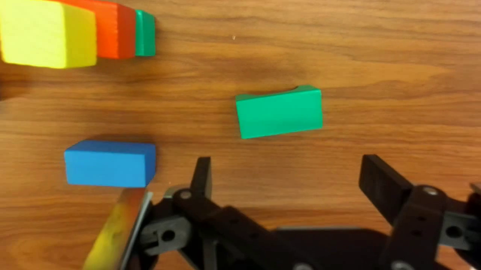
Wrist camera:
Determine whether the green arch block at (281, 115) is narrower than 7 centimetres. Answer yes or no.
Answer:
yes
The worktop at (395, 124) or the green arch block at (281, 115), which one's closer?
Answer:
the green arch block
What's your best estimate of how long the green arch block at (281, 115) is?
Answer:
6.1 centimetres
